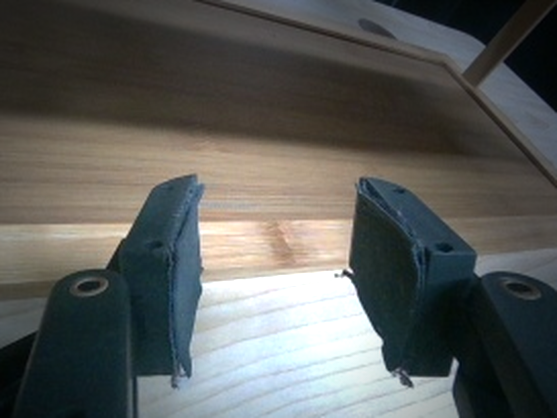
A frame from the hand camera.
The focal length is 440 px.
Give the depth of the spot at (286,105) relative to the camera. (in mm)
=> It's 258 millimeters away.
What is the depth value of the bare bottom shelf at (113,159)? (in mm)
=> Roughly 168 millimeters.
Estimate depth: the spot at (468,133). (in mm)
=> Depth: 356 millimeters.
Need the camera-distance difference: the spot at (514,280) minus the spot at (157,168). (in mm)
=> Close to -102 millimeters.
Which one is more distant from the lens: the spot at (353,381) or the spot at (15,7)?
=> The spot at (15,7) is further away.
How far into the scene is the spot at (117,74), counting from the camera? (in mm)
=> Around 203 millimeters.
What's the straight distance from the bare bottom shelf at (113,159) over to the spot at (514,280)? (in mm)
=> 142 millimeters
